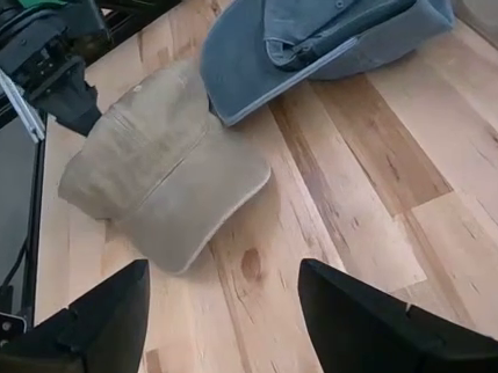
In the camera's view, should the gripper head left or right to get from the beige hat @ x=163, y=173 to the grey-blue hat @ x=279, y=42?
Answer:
right
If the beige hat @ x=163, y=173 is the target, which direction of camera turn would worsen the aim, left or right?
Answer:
right
